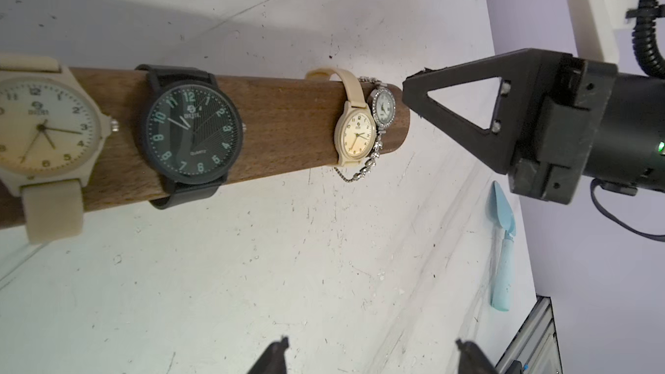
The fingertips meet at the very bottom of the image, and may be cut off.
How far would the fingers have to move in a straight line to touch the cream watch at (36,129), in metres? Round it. About 0.12 m.
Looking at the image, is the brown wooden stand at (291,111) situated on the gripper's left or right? Left, no doubt.
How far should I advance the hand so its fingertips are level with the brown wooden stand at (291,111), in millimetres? 113 mm forward.
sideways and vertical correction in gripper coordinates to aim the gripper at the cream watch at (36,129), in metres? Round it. Move 0.11 m left and 0.05 m up.
